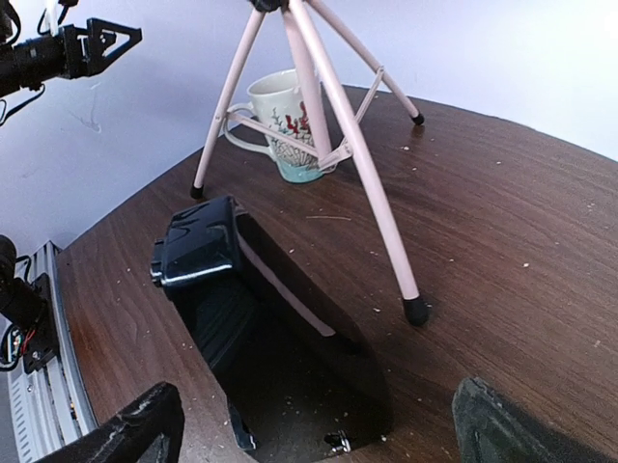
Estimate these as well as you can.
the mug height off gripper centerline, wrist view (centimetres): 7.5 up
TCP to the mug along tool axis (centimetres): 32.9
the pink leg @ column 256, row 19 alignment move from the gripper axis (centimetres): 5.7 to the left, then 16.7 up
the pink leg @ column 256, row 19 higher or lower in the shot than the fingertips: higher
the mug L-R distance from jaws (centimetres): 4.4 to the left
